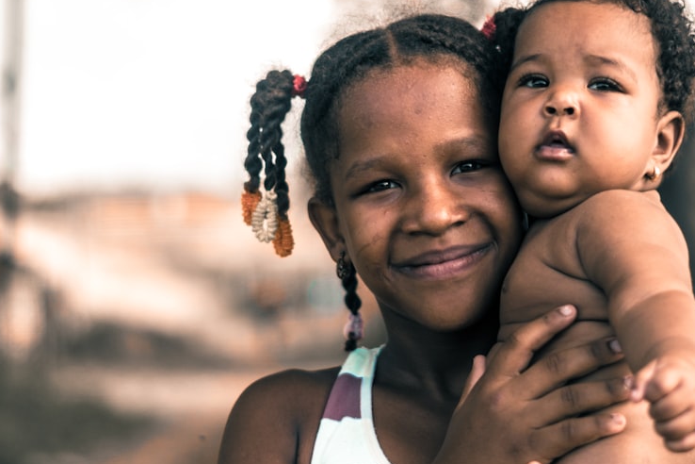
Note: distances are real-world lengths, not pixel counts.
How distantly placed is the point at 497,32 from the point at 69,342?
13.2 metres

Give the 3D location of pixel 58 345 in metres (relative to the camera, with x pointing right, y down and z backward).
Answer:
(-3.65, 1.44, -13.23)

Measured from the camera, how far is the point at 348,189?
6.43 feet

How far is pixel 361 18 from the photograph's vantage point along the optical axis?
229 cm

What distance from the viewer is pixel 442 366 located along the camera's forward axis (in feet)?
6.68

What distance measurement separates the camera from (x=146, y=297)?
742 inches

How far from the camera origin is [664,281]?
144 cm

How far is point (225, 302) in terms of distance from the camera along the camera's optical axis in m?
20.3

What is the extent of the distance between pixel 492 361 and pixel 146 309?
1705 cm

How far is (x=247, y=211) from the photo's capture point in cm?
228

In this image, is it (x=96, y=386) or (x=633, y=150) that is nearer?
(x=633, y=150)

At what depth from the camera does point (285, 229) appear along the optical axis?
2313 mm

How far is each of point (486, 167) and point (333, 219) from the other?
407 mm

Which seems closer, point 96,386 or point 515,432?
point 515,432

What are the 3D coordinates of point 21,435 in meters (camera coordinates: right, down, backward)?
(-2.76, 1.72, -8.84)

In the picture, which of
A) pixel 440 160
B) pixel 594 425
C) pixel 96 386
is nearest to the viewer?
pixel 594 425

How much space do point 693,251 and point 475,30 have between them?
8.52ft

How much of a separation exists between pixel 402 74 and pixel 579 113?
0.36m

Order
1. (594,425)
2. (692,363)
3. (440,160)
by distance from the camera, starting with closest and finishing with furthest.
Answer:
(692,363) → (594,425) → (440,160)

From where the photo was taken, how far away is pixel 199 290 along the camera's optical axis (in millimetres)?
20331

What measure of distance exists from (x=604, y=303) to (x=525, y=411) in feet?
0.69

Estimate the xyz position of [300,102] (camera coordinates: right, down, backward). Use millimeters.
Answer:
(-102, -284, -2287)

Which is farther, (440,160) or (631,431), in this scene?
(440,160)
